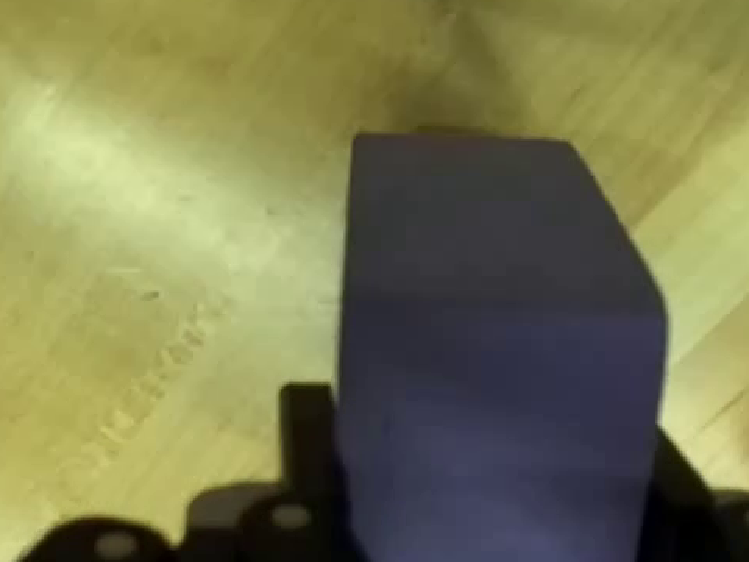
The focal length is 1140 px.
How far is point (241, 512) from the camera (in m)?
0.13
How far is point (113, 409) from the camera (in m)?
0.26
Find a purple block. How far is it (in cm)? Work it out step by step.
Location: (504, 417)
Opposite edges: (334, 419), (655, 441)
Size in the image = sqrt((655 - 334)^2 + (441 - 419)^2) = 322 px
Physical size ≈ 3.7 cm
Depth = focal length * physical size / size in the image = 1140 * 3.7 / 322 = 13.1 cm
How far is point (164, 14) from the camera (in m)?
0.21
